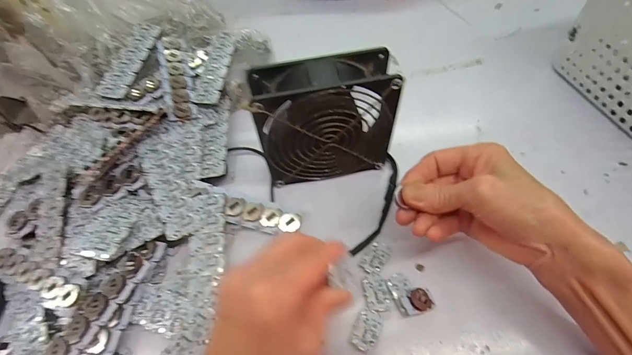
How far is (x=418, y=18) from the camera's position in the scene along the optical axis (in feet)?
1.59

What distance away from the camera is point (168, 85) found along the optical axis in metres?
0.34

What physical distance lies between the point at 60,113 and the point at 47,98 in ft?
0.07

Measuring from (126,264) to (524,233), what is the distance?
0.986ft

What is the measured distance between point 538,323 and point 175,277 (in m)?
0.29

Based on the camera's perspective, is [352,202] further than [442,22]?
No

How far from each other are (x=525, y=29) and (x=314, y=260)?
48.0 centimetres

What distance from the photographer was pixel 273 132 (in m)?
0.25

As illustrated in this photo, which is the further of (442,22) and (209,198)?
(442,22)

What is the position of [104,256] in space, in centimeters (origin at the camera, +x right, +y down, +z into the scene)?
(-16.5, 6.2, 23.8)

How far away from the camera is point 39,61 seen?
332 mm

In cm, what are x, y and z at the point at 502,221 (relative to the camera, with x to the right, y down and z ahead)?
(12.2, 2.9, 20.0)

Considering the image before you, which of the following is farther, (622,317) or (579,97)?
(579,97)

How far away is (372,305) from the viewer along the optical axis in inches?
9.56

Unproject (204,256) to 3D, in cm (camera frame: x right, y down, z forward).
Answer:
(-9.5, 6.7, 26.0)

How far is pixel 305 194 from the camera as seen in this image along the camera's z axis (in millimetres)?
318

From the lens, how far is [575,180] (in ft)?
1.00

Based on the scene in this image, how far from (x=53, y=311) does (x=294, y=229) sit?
0.20 m

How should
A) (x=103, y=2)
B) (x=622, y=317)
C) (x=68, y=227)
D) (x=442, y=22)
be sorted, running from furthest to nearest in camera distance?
(x=442, y=22) > (x=103, y=2) > (x=68, y=227) > (x=622, y=317)

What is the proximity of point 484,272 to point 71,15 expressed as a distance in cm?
52.8

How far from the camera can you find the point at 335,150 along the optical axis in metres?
0.28

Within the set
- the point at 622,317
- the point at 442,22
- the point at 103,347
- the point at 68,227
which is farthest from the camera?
the point at 442,22

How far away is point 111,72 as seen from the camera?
1.093 feet
